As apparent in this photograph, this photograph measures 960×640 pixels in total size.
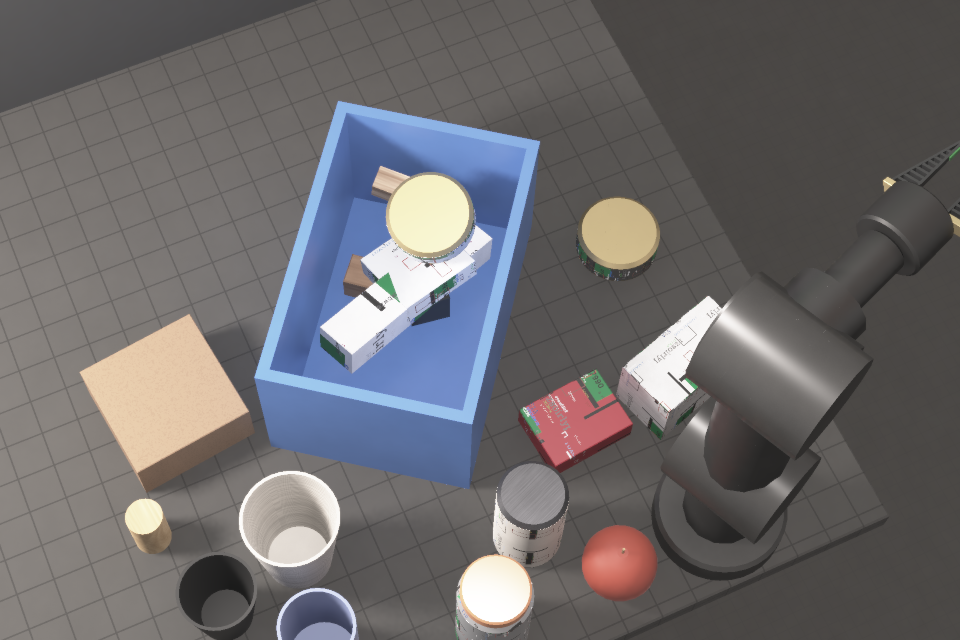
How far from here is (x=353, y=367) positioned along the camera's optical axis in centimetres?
165.9

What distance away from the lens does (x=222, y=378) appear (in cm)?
166.6

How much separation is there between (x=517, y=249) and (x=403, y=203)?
118 mm

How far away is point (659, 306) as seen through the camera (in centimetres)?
177.3

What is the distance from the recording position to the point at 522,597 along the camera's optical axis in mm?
1497

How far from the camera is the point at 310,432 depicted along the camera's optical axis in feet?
5.38

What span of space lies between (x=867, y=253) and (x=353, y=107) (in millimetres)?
521

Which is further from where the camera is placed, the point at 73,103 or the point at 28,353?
the point at 73,103

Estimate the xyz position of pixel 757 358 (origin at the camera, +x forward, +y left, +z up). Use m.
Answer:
(1.280, -0.206, -0.029)

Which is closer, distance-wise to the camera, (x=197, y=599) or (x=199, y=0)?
(x=197, y=599)

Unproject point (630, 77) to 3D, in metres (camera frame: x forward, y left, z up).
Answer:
(1.892, -0.165, 0.266)

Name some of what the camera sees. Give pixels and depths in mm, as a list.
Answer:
- cup [291, 527]: 1659 mm

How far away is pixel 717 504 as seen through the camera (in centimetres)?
151.6

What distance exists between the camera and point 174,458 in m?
1.65

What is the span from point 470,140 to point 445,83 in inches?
9.42

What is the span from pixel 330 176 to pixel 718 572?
20.72 inches

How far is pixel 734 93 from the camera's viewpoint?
265.0 centimetres

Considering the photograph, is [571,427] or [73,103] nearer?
[571,427]
